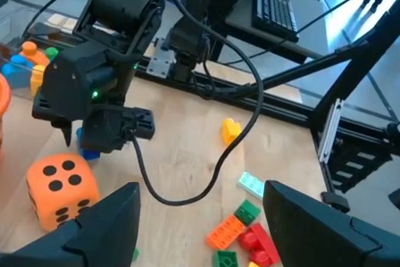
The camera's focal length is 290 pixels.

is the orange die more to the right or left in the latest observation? Left
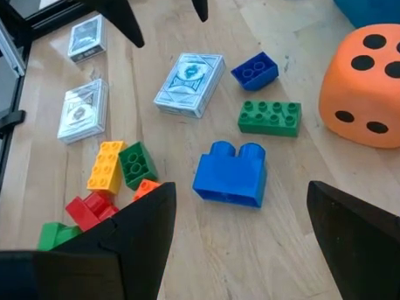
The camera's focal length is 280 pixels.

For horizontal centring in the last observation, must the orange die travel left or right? Left
